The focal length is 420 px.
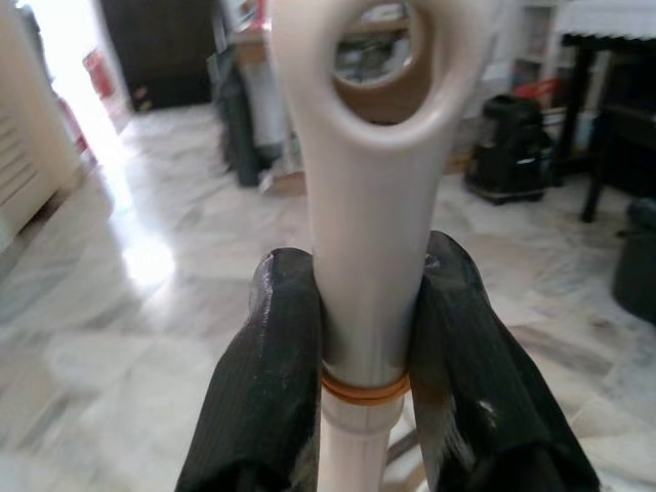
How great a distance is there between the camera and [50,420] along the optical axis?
3.369 feet

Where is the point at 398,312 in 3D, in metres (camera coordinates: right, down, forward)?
(0.013, 0.013, 0.079)

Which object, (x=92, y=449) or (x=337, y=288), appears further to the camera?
(x=92, y=449)

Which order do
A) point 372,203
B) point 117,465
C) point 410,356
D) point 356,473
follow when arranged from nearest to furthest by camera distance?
point 372,203 → point 410,356 → point 356,473 → point 117,465

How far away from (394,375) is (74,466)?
1.116 metres

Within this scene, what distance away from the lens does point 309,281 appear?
8.1cm

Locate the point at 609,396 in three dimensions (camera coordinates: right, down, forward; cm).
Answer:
(65.5, 35.9, 98.5)

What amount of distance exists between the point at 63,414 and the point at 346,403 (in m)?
1.221

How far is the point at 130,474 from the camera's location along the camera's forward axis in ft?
2.957

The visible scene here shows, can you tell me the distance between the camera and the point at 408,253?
0.234 ft

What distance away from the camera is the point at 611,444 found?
0.895 m

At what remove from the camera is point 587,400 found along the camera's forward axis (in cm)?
97.7

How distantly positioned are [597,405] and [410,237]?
1.144 meters

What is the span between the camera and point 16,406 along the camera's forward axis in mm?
1070

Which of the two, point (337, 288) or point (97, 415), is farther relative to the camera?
point (97, 415)

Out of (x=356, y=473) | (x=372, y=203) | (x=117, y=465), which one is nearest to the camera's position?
(x=372, y=203)

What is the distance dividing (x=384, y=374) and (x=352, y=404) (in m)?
0.012

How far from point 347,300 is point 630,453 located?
3.629 ft

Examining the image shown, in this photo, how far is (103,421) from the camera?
3.324 feet

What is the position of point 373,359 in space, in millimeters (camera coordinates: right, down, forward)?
(9, 23, 85)

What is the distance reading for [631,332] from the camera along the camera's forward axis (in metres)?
1.146
